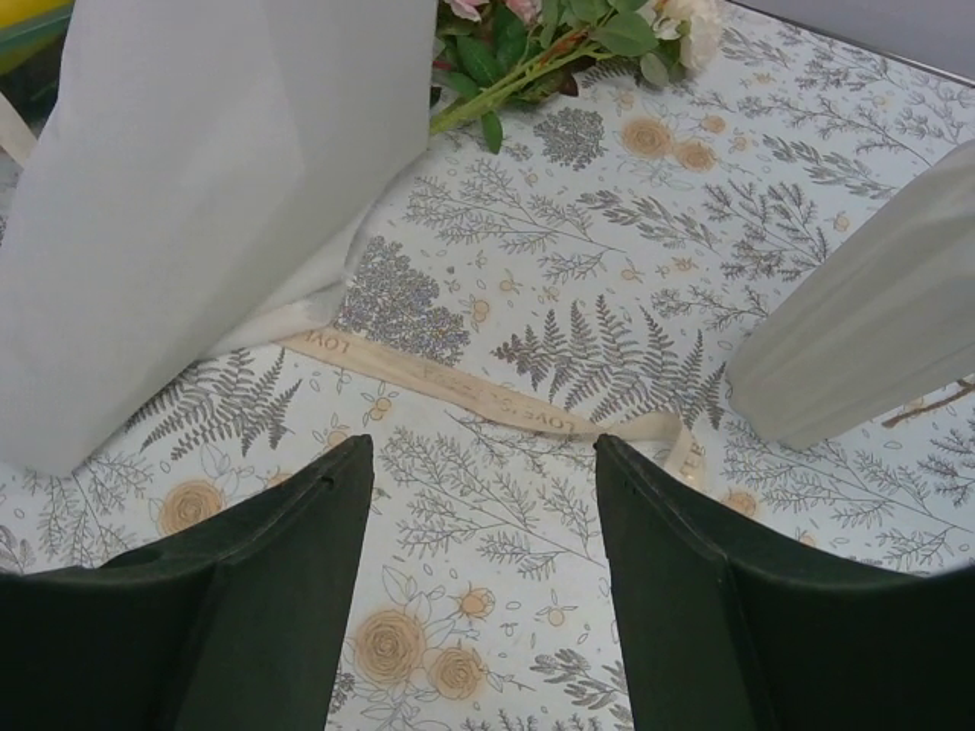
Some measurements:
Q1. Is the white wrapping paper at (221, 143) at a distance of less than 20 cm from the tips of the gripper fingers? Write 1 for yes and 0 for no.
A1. 0

